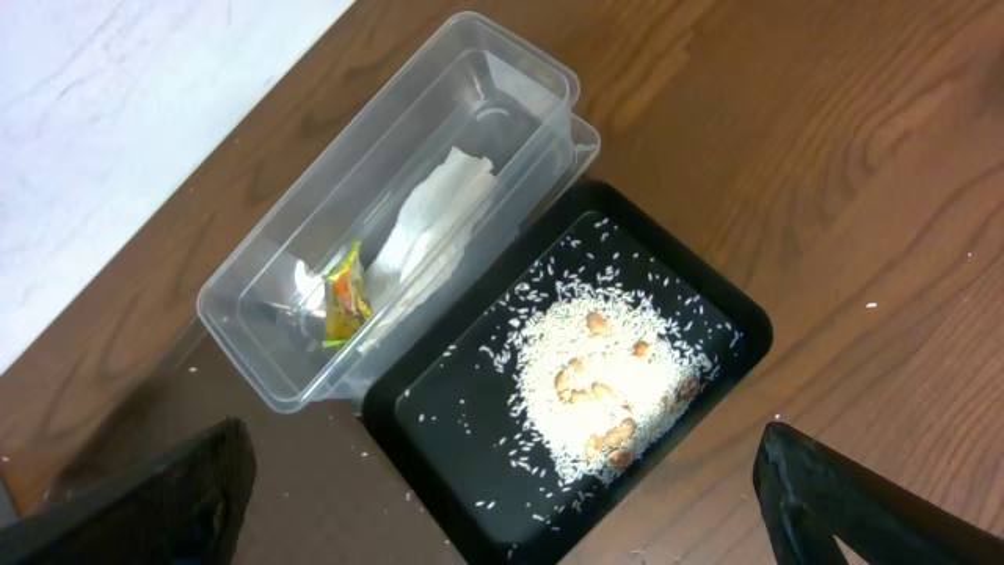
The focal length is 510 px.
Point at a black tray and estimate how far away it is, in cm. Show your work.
Position in the image: (444, 449)
Endpoints: (430, 511), (686, 250)
Span in the image = √((686 − 430)² + (511 − 250)²) = 366 px
Actual span ≈ 28.5 cm
Distance = focal length × actual span ÷ span in the image = 510 × 28.5 ÷ 366 = 39.7 cm
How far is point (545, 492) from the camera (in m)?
0.387
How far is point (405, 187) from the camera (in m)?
0.469
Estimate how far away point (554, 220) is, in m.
0.435
